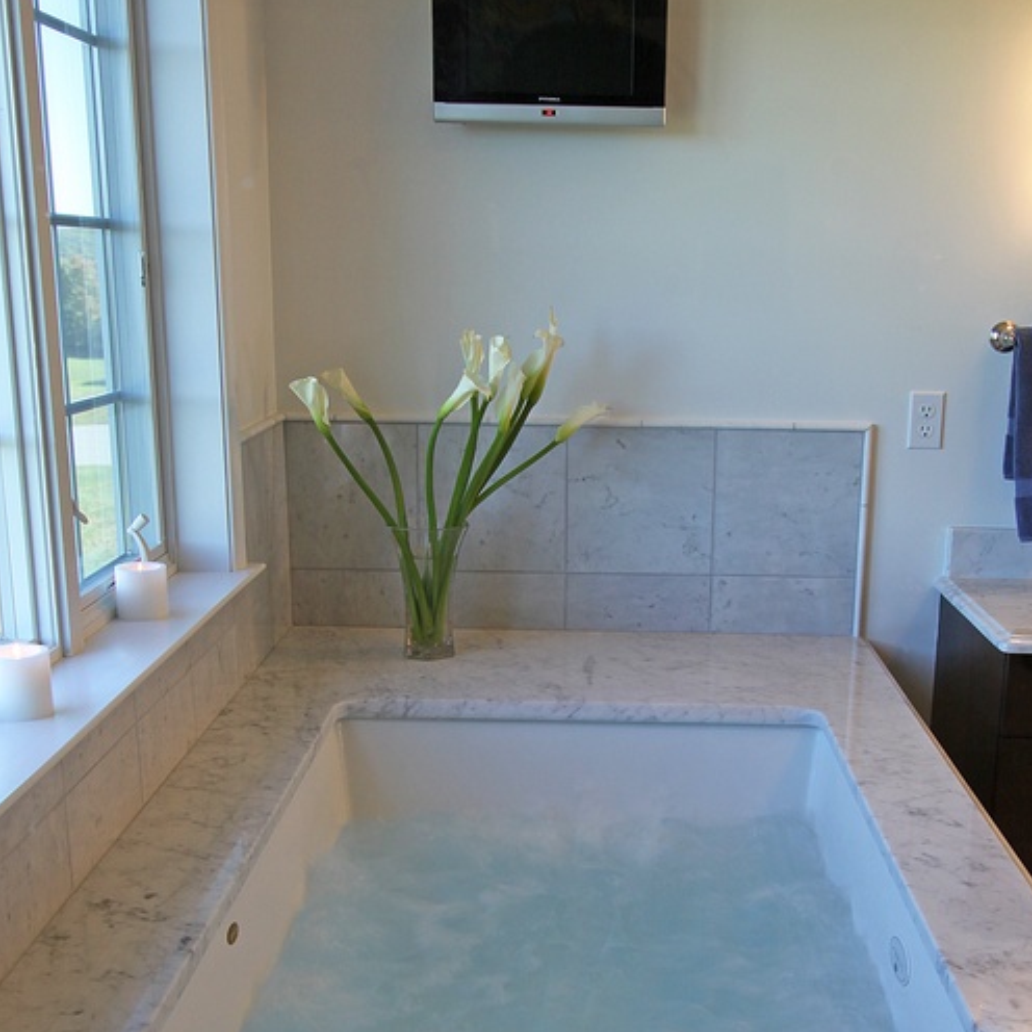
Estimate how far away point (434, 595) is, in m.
3.211
